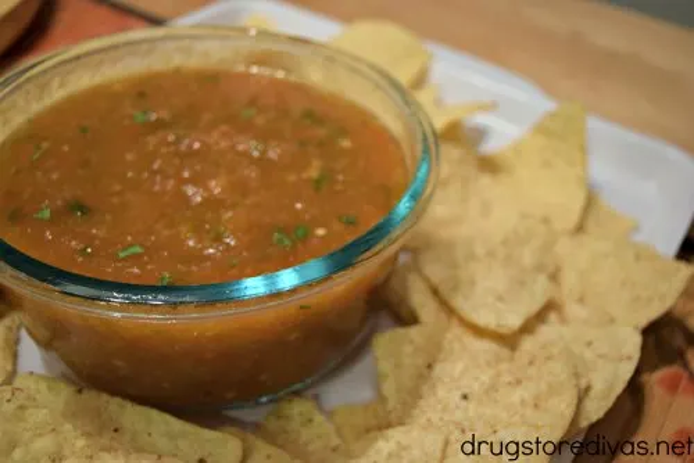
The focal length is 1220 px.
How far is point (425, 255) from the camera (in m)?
0.42
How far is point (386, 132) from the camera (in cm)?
42.3
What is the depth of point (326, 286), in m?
0.36
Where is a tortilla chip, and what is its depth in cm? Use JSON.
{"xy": [503, 392], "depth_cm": 37.9}
